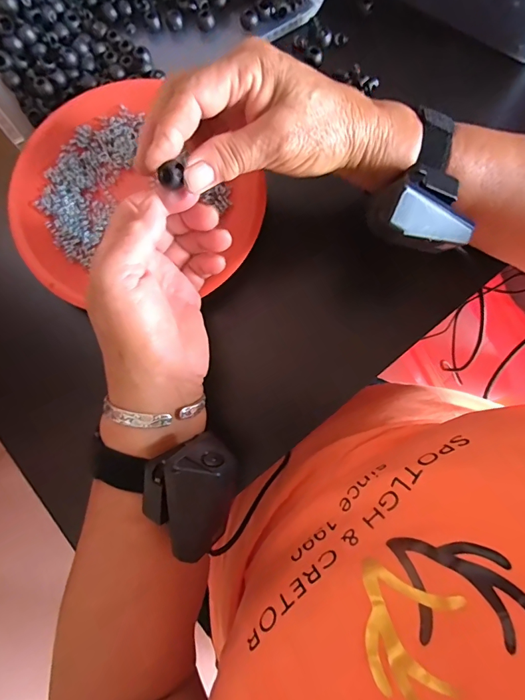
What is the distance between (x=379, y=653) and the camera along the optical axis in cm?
18.7

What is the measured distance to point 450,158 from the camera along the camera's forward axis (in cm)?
26.0

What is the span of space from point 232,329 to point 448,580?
288mm

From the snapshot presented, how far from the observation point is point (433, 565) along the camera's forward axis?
7.81 inches

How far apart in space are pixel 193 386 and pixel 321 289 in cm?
20.9

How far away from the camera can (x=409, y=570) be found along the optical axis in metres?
0.201

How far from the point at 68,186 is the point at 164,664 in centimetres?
34.9

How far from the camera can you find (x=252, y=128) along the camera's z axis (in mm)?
229

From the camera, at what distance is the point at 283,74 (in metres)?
0.222

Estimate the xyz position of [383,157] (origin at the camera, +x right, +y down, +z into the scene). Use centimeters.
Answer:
(7.5, -11.9, 25.4)

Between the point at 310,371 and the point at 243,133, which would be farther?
the point at 310,371

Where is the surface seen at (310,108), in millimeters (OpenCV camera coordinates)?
(26, -133, 228)

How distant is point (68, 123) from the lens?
0.340m

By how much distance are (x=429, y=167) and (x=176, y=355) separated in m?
0.190

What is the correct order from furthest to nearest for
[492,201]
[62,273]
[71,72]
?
[71,72]
[62,273]
[492,201]

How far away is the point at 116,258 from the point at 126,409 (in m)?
0.080

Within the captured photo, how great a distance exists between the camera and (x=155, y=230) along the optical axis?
22.9 cm

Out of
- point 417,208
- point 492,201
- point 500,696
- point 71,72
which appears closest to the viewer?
point 500,696

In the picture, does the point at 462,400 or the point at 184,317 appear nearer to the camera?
the point at 184,317

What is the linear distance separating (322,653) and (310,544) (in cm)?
6.2

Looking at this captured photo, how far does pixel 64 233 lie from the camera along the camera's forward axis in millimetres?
330

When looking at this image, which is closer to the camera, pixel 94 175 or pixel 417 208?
pixel 417 208

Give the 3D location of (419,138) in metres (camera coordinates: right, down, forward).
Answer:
(0.097, -0.130, 0.255)
